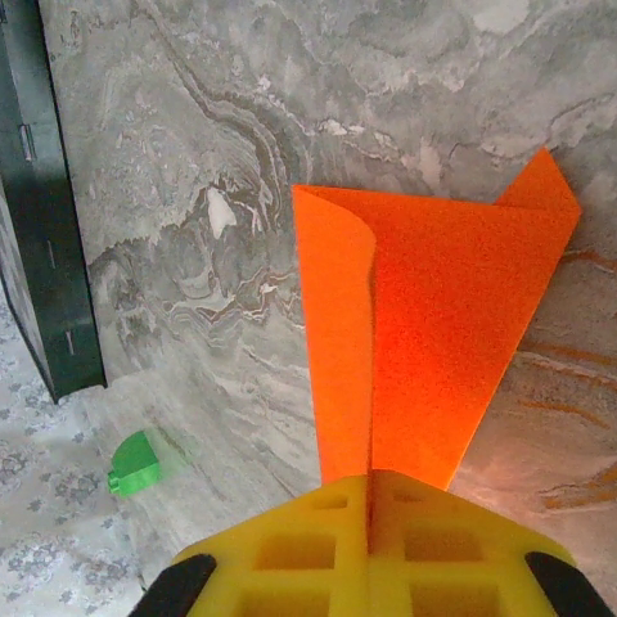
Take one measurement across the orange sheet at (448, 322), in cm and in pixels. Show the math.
True size ≈ 5.9 cm
Edges: (435, 198), (462, 456)
Size in pixels = √((462 - 435)² + (456 - 198)²) = 259 px
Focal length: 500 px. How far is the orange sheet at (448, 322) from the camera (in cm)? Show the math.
Distance from the camera = focal length · true size / size in pixels = 500 · 5.9 / 259 = 11.4 cm
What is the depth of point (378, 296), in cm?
11.5
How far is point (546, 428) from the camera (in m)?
0.099
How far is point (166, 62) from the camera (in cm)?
18.6
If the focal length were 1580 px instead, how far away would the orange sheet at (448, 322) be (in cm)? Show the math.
Distance from the camera = focal length · true size / size in pixels = 1580 · 5.9 / 259 = 36.0 cm
